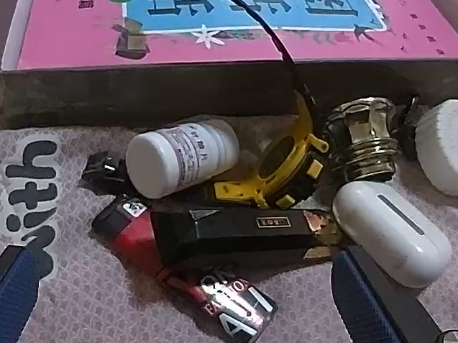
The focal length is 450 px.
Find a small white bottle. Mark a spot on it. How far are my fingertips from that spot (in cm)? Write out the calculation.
Where the fingertips would meet: pixel (188, 249), depth ≈ 13.1 cm
Small white bottle: pixel (180, 156), depth ≈ 17.9 cm
Forward = object depth - fingertip depth = 17.9 - 13.1 = 4.8 cm
Right of the fingertips ≈ -0.3 cm
Down from the fingertips ≈ -2.5 cm
Straight-line distance = sqrt(forward^2 + right^2 + down^2) = sqrt(4.8^2 + (-0.3)^2 + (-2.5)^2) = 5.4 cm
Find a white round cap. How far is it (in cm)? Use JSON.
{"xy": [456, 147], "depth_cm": 19.7}
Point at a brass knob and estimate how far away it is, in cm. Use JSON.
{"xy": [362, 136], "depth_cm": 19.8}
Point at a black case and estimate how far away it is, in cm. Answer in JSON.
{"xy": [240, 234], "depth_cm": 16.0}
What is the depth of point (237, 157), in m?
0.201
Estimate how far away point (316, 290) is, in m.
0.174
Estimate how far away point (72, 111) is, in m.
0.203
